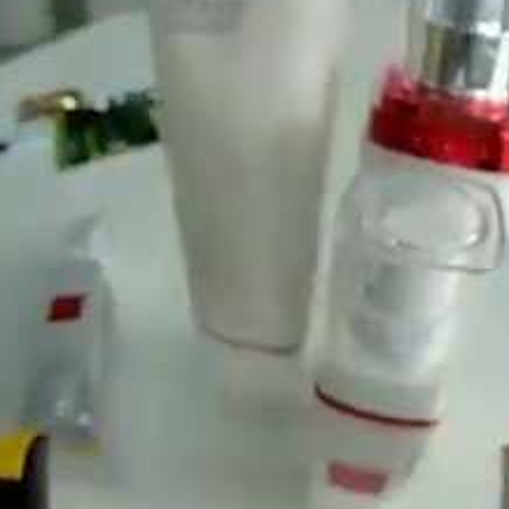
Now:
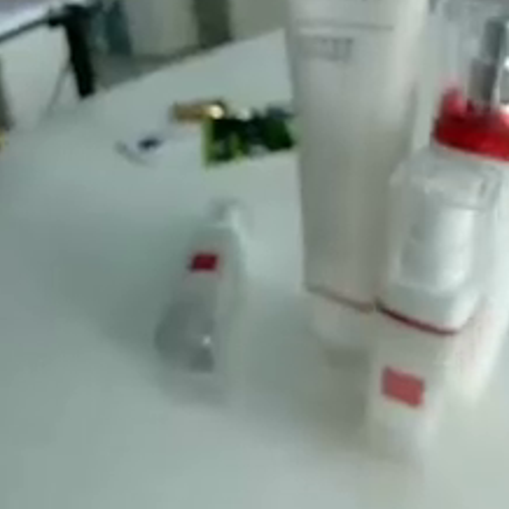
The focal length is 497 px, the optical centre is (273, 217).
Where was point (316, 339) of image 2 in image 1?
[216, 386]
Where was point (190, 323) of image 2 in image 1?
[61, 394]
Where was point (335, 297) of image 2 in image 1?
[242, 344]
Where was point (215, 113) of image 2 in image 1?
[68, 105]
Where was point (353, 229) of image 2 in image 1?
[253, 261]
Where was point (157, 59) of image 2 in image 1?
[8, 51]
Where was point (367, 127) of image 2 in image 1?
[266, 118]
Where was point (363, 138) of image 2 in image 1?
[261, 141]
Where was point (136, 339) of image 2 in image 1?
[1, 409]
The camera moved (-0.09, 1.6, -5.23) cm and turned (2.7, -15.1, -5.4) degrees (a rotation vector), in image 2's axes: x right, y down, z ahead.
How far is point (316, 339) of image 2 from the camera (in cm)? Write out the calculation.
Match in image 1: (216, 386)
Lens distortion: too large to triangulate
Estimated depth ≈ 23.8 cm
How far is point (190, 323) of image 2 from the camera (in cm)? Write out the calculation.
Match in image 1: (61, 394)
Lens distortion: too large to triangulate
Estimated depth ≈ 21.8 cm
